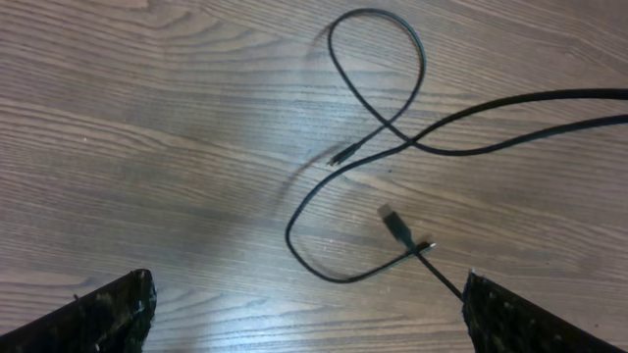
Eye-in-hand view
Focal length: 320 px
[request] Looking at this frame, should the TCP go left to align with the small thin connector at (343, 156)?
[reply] nope
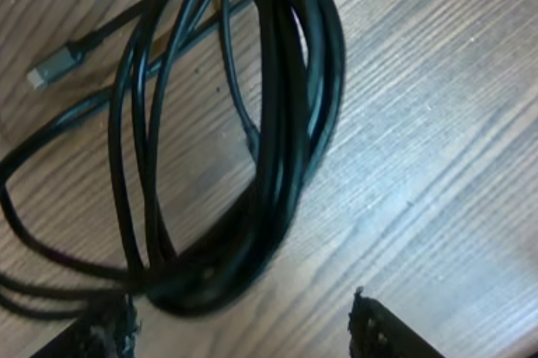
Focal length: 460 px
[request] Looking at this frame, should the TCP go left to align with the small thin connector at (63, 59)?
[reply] yep
